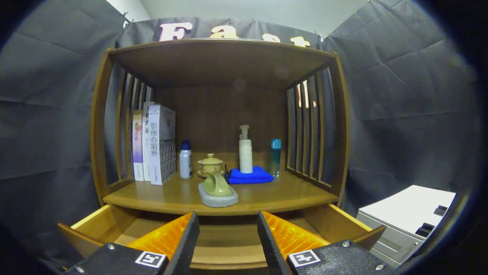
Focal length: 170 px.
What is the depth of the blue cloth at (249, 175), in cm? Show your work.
Physical size ≈ 12.2 cm
Endpoints: (230, 176), (270, 174)
Size in the image = √((270 - 230)² + (176 - 174)²) = 40 px
Distance from the camera = focal length · physical size / size in the image = 170 · 12.2 / 40 = 51.9 cm
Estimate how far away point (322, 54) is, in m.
0.32
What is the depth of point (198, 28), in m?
1.23
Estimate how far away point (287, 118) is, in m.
0.65
